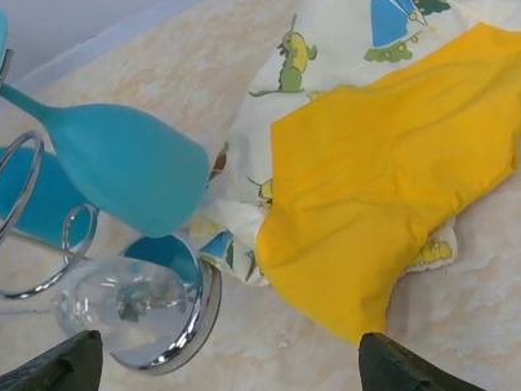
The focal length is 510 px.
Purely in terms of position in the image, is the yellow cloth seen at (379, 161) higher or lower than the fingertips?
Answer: Higher
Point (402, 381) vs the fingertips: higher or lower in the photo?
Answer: Lower
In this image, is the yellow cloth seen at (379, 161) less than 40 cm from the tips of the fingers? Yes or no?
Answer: Yes
